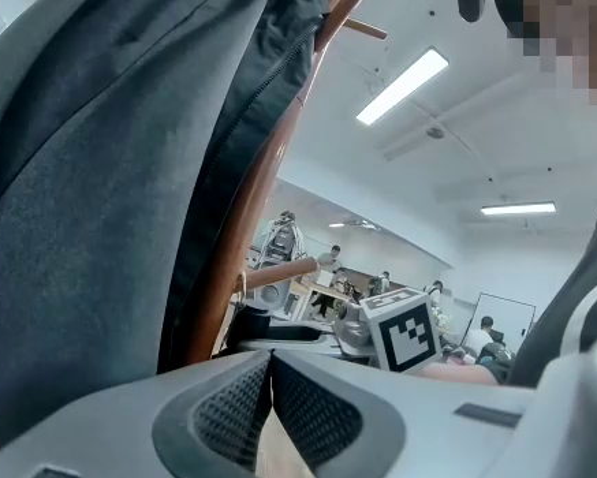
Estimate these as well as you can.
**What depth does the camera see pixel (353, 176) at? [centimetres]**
350.2 centimetres.

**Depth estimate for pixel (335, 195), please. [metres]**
3.467 metres.

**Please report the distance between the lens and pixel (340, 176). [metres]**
3.455 metres.

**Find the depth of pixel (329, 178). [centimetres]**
341.4 centimetres.

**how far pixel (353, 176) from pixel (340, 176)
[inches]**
9.0 inches.

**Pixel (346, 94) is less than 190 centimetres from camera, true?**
No.

